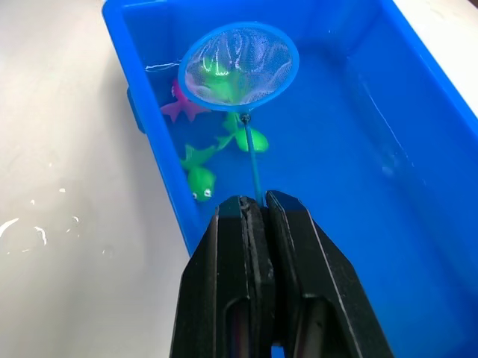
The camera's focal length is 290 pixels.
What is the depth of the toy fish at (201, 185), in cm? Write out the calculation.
Real size ≈ 2.3 cm
Endpoints: (201, 166), (201, 201)
Size in the image = 201 - 166 = 35 px
Distance from the camera = focal length * real size / size in the image = 290 * 2.3 / 35 = 19.1 cm
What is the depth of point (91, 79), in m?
0.221
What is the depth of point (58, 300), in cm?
16.4
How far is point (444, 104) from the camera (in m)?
0.191
